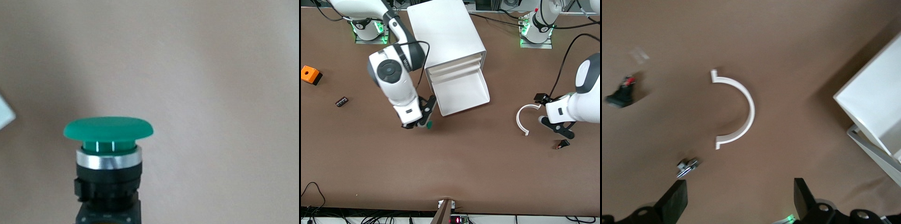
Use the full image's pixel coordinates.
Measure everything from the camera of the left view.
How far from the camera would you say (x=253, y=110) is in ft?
1.26

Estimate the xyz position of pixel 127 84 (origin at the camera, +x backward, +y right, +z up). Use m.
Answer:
(-0.363, -0.027, 0.033)

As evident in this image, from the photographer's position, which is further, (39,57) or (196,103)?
(196,103)

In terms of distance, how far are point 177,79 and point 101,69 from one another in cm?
9.3

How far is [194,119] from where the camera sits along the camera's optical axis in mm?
375

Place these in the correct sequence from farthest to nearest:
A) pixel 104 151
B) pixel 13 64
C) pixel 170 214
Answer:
pixel 170 214, pixel 13 64, pixel 104 151

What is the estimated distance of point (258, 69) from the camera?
1.267 ft

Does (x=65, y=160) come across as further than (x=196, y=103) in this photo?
No

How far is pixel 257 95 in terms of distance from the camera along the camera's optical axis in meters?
0.39

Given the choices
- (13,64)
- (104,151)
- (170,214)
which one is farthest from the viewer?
(170,214)

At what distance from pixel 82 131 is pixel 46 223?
0.27 meters

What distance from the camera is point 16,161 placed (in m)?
0.34

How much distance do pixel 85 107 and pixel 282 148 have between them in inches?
10.05

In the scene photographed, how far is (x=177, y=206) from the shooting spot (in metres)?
0.37

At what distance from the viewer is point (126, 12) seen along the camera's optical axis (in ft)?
1.19

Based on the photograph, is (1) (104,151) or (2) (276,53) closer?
(1) (104,151)

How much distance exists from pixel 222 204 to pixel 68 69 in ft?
0.83

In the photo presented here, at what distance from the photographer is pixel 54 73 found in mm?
351

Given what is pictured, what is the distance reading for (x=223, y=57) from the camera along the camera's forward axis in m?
0.38

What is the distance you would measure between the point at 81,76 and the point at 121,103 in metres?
0.06

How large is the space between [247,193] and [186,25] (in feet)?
0.73

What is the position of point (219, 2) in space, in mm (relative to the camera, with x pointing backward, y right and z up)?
(-379, 84, 132)

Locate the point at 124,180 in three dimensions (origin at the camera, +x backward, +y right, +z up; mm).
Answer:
(-127, -11, -29)
